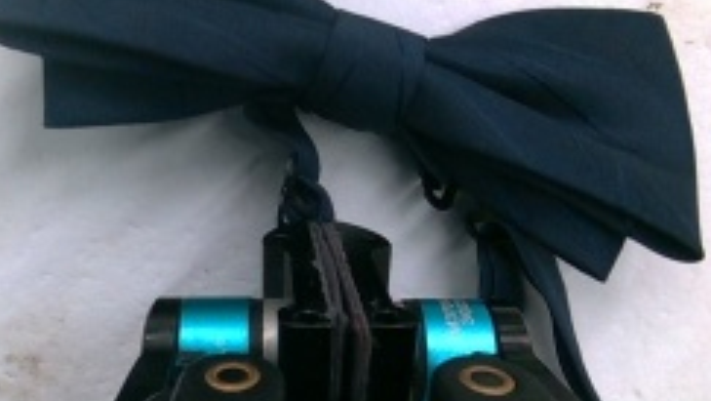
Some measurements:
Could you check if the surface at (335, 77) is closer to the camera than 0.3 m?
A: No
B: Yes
B

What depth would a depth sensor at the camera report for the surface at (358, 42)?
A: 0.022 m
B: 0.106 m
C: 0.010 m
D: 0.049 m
B

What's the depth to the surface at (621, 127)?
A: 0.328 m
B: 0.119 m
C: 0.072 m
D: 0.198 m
B

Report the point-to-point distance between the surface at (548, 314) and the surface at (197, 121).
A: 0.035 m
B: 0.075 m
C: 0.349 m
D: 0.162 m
B

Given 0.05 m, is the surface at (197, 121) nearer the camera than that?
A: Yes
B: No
B

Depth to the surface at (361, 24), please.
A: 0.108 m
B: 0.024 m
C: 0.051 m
A

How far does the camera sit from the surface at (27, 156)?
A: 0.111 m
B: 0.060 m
A

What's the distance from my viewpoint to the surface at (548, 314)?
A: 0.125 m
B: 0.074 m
A

